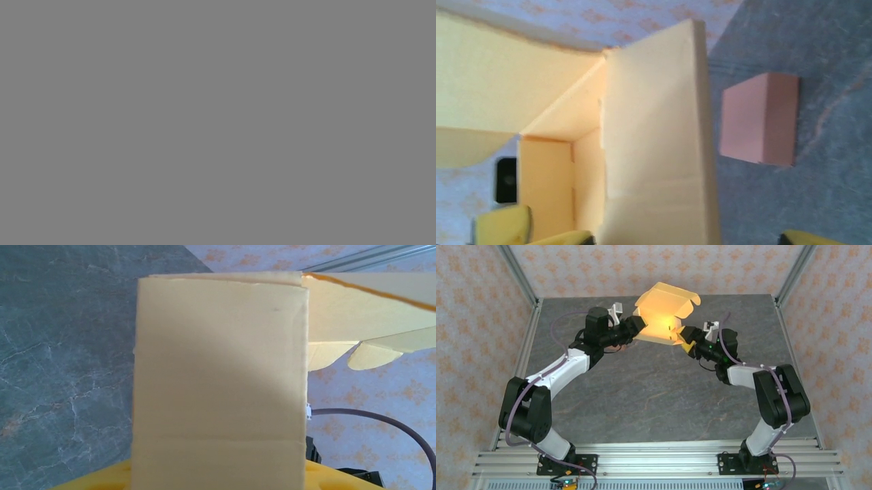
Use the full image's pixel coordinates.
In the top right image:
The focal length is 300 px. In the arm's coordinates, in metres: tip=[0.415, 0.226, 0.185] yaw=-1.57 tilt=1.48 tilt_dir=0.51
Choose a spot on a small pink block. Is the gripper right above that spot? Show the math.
Small pink block: at (759, 121)
Going straight down, the gripper lands at: (686, 243)
Gap right in the picture ≈ -0.160 m, after correcting for the viewing angle (in raw pixels, the point is right of the landing spot)
Gap up in the picture ≈ 0.177 m
Picture right, in the arm's axes = (cos(yaw), sin(yaw)) = (cos(-1.57), sin(-1.57)) = (0.001, -1.000)
Picture up, in the arm's axes = (-sin(yaw), cos(yaw)) = (1.000, 0.001)
Move = gap right * picture right + gap up * picture up = -0.160 * (0.001, -1.000) + 0.177 * (1.000, 0.001) = (0.177, 0.160) m
Target = tip + move = (0.415, 0.226) + (0.177, 0.160) = (0.592, 0.386) m
Distance to move = sqrt(0.177^2 + 0.160^2) = 0.239 m
Lined up (within 0.02 m)? 0.239 >= 0.02, so no
